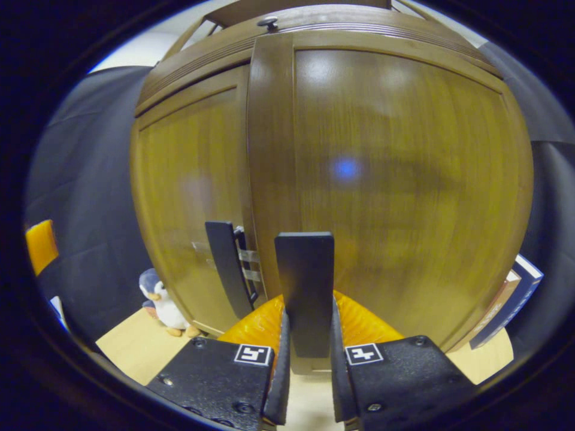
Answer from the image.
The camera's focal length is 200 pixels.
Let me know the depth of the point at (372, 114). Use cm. Close to 12.3 cm.
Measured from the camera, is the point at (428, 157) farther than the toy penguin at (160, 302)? No.
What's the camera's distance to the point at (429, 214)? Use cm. 13.0 cm, roughly.
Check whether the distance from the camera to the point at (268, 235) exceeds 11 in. No.
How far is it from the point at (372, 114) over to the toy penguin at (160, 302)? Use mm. The distance is about 583 mm.
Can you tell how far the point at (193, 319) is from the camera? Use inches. Depth: 13.7 in.
